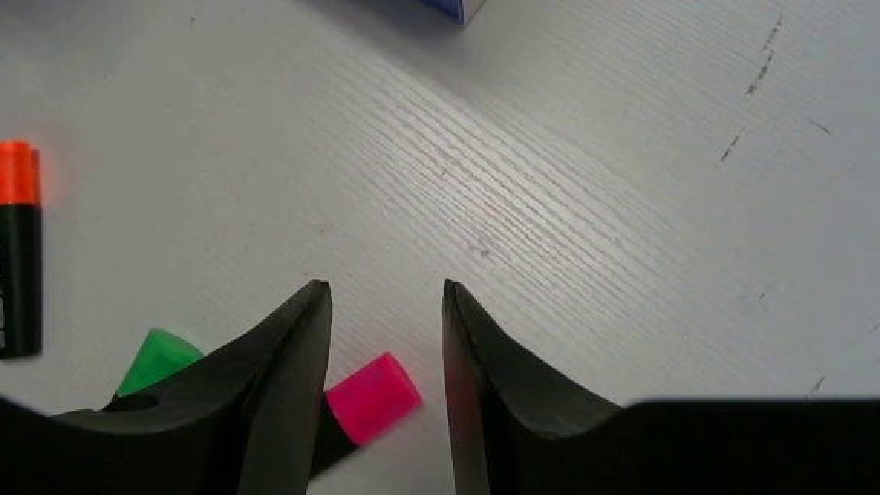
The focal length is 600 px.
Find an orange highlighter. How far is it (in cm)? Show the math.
Pixel: (11, 249)
Edges: (8, 141), (12, 357)
Size in pixels = √((12 - 8)² + (357 - 141)²) = 216 px
True size ≈ 10.4 cm
Distance = focal length · true size / size in pixels = 600 · 10.4 / 216 = 28.9 cm
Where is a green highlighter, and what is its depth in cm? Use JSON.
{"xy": [158, 360], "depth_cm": 26.2}
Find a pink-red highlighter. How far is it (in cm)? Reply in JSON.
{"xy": [368, 399], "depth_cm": 24.6}
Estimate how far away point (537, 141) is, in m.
0.267
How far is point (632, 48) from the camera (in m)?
0.267
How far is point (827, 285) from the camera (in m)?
0.242
